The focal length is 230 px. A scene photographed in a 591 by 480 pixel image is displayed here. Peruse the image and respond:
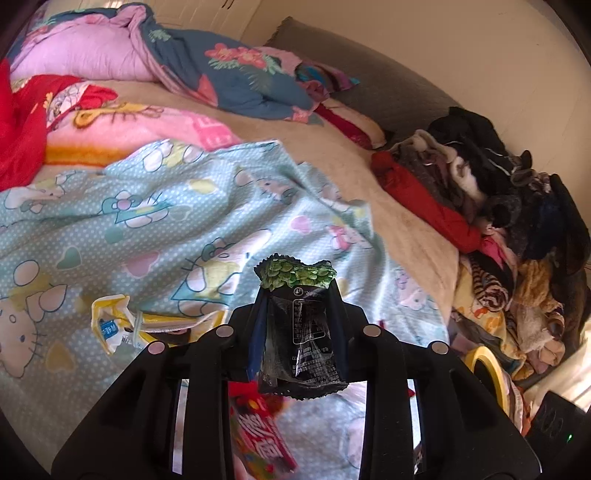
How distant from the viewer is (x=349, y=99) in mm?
1301

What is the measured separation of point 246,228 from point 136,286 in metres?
0.14

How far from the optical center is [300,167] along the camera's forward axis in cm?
51.6

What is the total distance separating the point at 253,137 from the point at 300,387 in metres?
0.57

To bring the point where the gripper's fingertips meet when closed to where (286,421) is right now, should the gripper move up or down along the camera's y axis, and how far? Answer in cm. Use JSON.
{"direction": "down", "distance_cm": 12.5}

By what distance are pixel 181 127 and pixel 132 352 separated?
35.2 centimetres

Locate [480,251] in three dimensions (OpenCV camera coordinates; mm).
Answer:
(781, 70, 727)

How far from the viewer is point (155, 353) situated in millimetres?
61

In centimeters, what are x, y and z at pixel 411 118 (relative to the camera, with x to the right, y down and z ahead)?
(72.2, -72.7, 114.8)

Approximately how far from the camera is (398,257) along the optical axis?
44.3cm

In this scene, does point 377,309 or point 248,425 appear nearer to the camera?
point 248,425

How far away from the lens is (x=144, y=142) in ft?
0.79

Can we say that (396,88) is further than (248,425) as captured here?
Yes

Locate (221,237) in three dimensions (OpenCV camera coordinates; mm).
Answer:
(-78, 2, 233)

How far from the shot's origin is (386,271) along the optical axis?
1.087ft

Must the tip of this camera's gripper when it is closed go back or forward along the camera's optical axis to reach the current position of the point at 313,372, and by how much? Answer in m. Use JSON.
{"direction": "back", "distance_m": 0.044}

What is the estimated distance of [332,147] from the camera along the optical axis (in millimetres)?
784

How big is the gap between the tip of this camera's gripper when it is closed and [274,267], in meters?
0.03

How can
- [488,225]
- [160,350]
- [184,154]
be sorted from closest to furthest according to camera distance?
[160,350] < [184,154] < [488,225]

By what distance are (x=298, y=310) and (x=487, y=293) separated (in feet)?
3.04

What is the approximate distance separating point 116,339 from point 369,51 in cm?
189.5

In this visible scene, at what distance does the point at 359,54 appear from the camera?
1203 mm

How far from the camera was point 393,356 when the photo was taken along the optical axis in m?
0.06

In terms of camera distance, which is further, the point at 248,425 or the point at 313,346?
the point at 248,425

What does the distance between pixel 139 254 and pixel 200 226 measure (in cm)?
7.9

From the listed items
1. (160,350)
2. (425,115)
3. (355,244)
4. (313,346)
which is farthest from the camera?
(425,115)

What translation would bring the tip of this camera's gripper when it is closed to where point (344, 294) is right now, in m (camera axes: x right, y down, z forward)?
(0.064, 0.042, 0.154)
